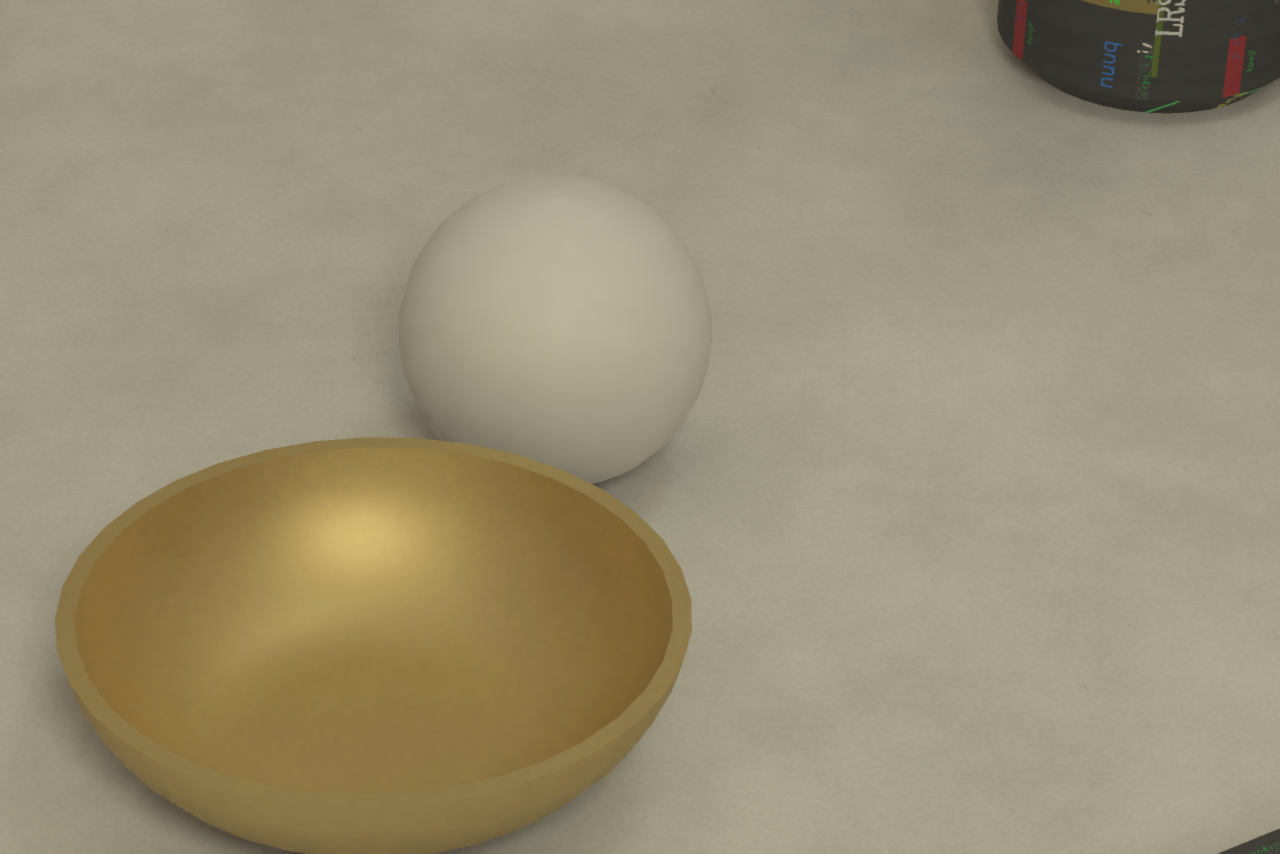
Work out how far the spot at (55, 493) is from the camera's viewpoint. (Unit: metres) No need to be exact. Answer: The depth is 0.64 m.
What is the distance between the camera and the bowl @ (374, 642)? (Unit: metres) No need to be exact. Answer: About 0.60 m.
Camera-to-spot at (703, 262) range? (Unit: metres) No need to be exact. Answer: Approximately 0.72 m.
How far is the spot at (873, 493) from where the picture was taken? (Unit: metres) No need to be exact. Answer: Around 0.65 m.
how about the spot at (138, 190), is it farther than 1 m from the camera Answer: nope
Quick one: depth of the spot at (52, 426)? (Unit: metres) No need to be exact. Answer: 0.66 m, roughly.
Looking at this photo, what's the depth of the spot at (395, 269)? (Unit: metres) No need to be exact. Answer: Maybe 0.71 m.
